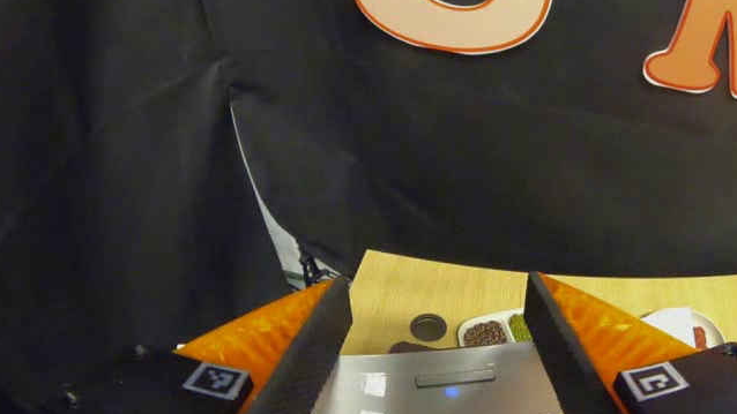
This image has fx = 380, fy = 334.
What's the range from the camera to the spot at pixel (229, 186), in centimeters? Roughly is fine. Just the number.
78

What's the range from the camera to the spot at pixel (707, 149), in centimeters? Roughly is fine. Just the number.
38

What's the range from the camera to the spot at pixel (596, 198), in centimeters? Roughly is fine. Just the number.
55

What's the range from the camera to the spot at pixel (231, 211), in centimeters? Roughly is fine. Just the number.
81

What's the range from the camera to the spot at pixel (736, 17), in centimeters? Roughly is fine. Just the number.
23

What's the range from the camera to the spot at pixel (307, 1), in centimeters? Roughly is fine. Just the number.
51

